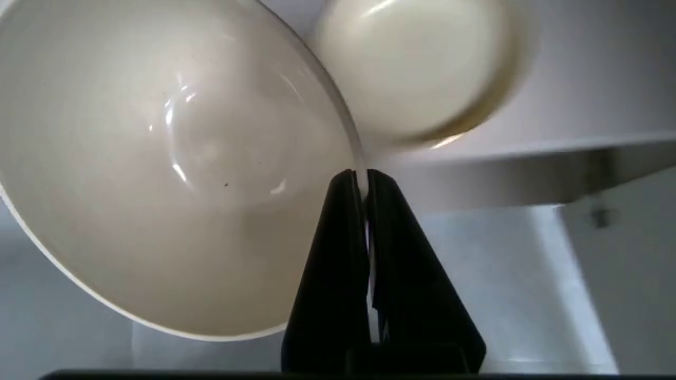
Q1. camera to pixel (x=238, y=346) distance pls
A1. Estimated at 26.5 in.

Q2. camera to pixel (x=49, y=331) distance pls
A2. Estimated at 23.8 in.

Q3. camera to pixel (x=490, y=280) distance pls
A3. Estimated at 23.0 in.

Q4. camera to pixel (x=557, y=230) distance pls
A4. Estimated at 22.5 in.

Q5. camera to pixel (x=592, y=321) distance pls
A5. Estimated at 21.0 in.

